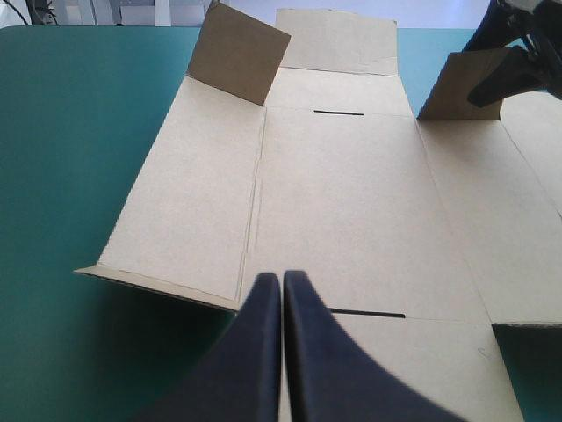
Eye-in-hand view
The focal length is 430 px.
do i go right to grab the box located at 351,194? Yes
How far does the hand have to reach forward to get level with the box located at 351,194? Around 28.1 cm
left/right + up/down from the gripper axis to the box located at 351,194 Right by 7.1 cm, down by 7.8 cm
